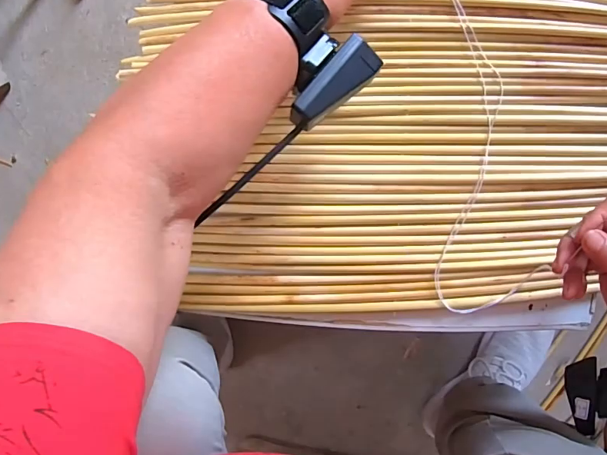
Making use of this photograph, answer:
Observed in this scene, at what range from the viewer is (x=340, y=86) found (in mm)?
295

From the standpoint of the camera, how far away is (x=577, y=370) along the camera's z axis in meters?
0.347

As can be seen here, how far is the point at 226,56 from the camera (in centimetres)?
23.6

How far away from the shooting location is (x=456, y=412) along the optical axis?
20.92 inches

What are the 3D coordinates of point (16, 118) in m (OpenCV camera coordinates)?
(-0.516, -0.176, 0.718)

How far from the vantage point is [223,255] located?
42.4 centimetres

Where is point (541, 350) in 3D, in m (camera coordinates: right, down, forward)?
(0.332, 0.185, 0.595)

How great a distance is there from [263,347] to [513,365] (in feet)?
1.174

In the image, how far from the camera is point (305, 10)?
265 mm

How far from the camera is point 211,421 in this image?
1.022ft

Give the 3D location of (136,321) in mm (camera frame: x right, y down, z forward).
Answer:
(-69, 41, 186)

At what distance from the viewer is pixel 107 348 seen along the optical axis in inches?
6.53

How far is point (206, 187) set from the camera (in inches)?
9.68

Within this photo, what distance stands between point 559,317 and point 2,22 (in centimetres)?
97.1

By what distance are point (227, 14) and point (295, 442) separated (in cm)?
66.9
